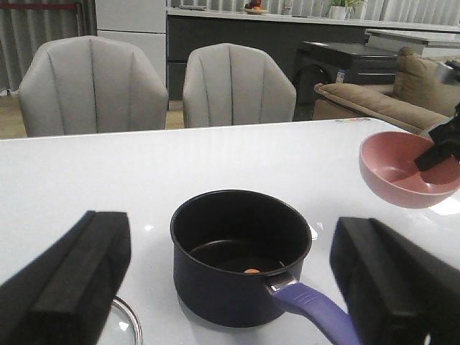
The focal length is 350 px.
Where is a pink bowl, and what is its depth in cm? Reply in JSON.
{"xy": [390, 172], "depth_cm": 53.7}
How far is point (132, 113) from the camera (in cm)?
130.5
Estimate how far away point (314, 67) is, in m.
2.25
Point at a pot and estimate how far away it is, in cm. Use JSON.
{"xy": [241, 241], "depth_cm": 52.1}
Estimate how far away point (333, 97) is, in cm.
184.6
